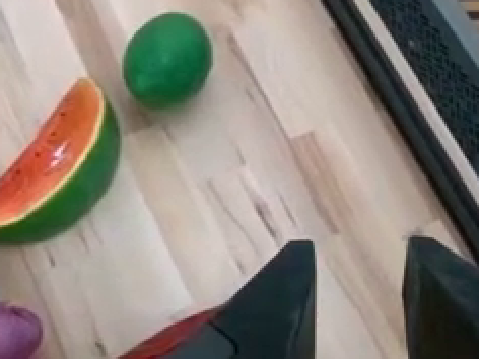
open gripper how much for the watermelon slice at <53, 183>?
A) 6.8 cm
B) 12.2 cm
A

length the watermelon slice at <53, 183> please
A) 4.0 cm
B) 12.4 cm
C) 7.0 cm
B

What's the green fruit at <171, 49>'s width?
A) 4.1 cm
B) 7.6 cm
B

